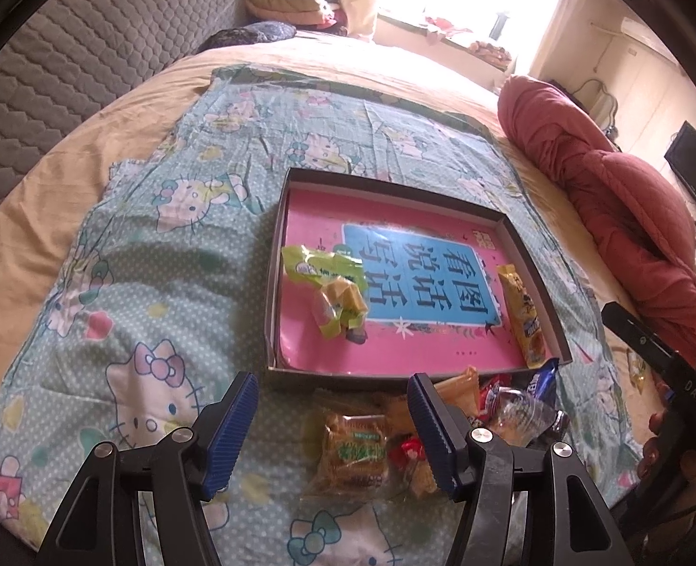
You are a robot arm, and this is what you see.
Where in the image do you see a green snack packet, and how far from the camera (in centimeters)?
Answer:
(324, 286), 22.4 centimetres
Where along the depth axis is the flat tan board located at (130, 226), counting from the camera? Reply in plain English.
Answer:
I can't answer that: there isn't a flat tan board in the photo.
Can you estimate how far the yellow packet located at (522, 319) is from the spot at (102, 328)? Reply in plain English.
Answer:
Straight line: 37.7 centimetres.
